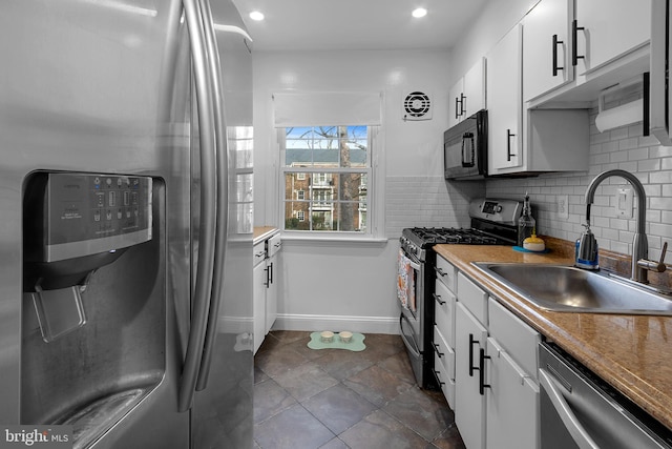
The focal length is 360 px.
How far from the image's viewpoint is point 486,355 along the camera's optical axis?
1.43 meters

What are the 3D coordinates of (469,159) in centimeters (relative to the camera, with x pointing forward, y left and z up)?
(248, -92, 45)

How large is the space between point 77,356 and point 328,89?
3062 mm

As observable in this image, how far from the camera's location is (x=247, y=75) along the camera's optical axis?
108cm

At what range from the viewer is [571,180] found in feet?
6.61

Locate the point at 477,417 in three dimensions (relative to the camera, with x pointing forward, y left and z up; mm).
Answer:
(1517, -595, -814)

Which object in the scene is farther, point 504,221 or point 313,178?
point 313,178

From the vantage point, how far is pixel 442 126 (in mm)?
3205

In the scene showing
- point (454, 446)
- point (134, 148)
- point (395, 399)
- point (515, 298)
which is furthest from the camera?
point (395, 399)

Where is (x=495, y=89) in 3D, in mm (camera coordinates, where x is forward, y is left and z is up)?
(2188, -967, 817)

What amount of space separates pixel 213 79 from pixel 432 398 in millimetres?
2201

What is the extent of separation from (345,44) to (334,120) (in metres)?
0.64

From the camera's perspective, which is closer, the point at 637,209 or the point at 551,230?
the point at 637,209

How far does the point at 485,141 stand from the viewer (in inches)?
92.8

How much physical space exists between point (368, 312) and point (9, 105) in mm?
3127

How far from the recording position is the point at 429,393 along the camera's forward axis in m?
2.27

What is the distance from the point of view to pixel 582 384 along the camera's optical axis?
0.80 metres

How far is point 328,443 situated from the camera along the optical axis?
5.93 ft

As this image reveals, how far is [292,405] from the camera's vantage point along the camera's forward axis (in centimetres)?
212

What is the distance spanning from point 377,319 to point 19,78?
124 inches

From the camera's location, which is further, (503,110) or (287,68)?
(287,68)

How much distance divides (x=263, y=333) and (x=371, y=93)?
7.33ft

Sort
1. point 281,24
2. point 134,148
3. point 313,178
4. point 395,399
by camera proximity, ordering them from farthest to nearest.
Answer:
1. point 313,178
2. point 281,24
3. point 395,399
4. point 134,148
